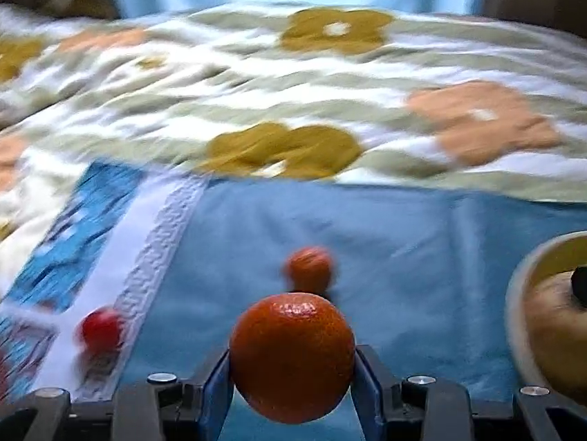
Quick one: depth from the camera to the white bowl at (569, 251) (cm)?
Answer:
35.3 centimetres
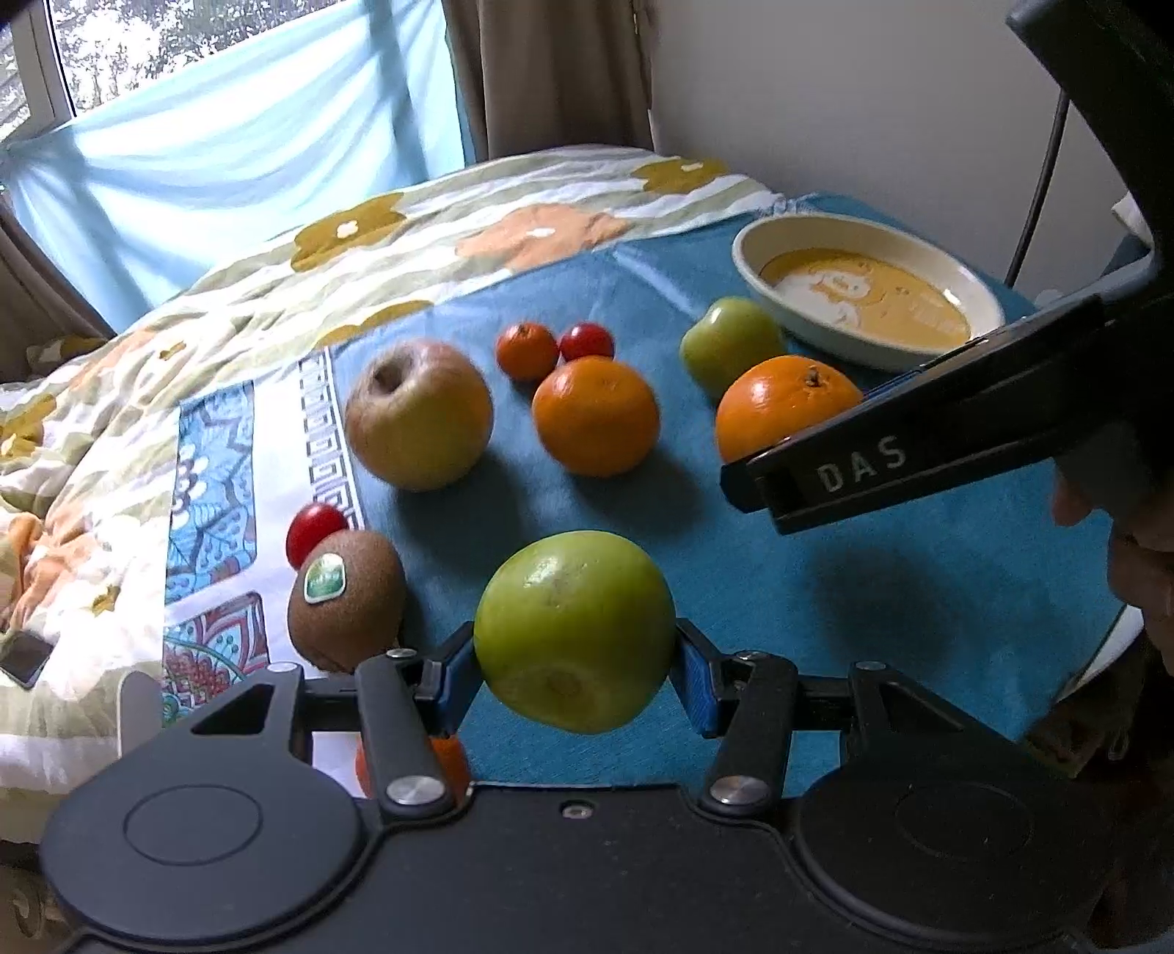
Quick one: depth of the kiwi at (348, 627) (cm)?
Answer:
18.6 centimetres
